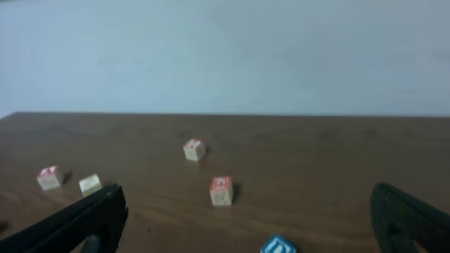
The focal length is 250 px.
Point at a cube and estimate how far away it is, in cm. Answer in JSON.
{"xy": [48, 176], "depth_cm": 46.4}
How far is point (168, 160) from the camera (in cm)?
51.6
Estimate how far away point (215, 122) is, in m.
0.639
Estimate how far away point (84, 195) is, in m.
0.422
